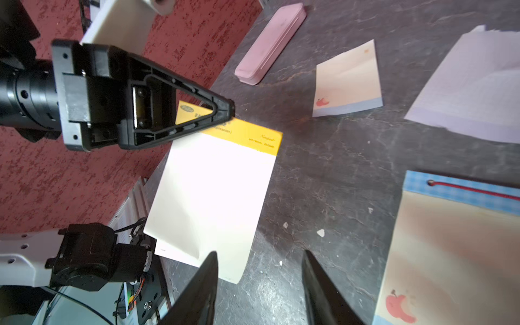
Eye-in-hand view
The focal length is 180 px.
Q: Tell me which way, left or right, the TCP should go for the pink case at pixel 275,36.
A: right
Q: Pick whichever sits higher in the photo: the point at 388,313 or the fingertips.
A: the fingertips
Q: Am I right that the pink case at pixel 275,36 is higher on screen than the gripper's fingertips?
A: yes
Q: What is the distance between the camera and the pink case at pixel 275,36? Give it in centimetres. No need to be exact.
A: 42cm
